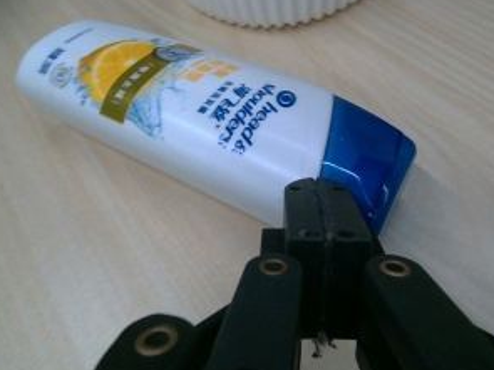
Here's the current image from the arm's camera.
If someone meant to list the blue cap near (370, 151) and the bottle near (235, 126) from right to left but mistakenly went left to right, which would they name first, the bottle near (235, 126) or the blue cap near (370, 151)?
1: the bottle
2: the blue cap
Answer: 1
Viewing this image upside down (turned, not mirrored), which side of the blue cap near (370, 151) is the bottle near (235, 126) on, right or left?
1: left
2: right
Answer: 2
